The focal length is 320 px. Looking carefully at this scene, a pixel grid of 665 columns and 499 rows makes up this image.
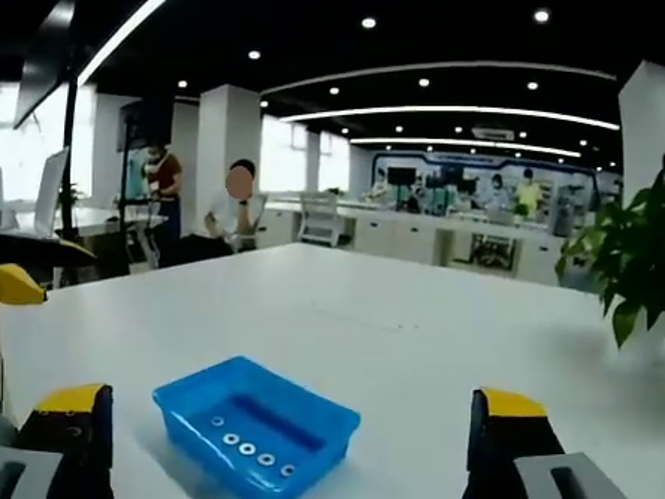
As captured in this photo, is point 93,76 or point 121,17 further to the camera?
point 93,76

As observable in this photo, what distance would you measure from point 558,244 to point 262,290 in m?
2.459

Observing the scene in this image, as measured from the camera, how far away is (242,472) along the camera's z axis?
0.181 meters

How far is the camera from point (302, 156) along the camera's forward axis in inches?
215.55

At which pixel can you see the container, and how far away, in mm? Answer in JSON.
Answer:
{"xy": [241, 477], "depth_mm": 182}

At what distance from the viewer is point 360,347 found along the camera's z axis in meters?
0.501

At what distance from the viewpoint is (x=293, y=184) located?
18.416 ft

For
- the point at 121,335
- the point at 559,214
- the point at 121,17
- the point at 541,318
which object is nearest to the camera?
the point at 121,335

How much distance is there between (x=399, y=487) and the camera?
22.3 cm

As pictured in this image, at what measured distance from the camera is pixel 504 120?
478.2 centimetres

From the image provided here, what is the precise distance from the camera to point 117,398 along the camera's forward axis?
0.921 feet

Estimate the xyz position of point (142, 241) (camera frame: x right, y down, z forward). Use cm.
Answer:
(-144.3, -5.5, 210.1)

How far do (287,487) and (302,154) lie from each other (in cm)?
562.3

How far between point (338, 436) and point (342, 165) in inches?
229.03

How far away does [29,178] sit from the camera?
96.17 inches

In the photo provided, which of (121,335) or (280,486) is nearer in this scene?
(280,486)

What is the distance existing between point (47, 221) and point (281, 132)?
5.128 metres

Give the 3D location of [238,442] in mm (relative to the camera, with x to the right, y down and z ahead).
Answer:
(-87, 194, 261)
